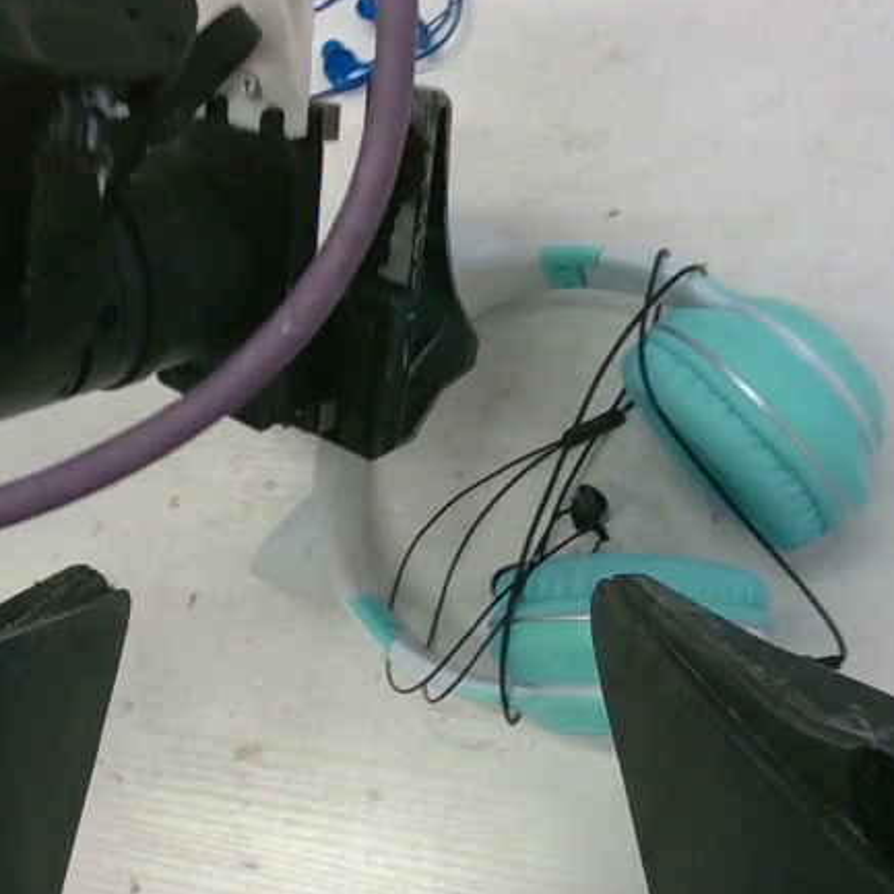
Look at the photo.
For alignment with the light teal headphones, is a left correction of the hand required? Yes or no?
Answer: no
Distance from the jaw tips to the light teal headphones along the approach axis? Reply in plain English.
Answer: Close to 110 mm.
